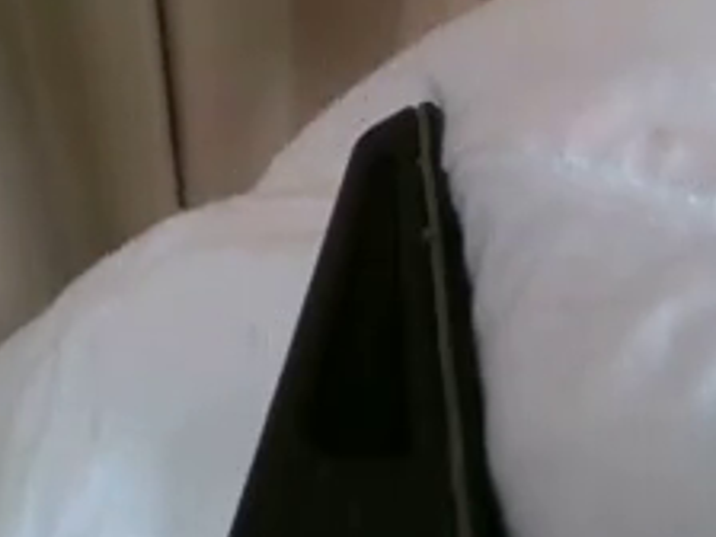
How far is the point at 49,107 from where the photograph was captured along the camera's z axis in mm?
969

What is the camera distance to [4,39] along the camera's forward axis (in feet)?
2.832

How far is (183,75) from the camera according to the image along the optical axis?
0.857 m

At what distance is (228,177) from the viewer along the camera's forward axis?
3.441ft

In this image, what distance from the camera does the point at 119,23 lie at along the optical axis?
0.784 meters

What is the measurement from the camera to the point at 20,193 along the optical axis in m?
1.049
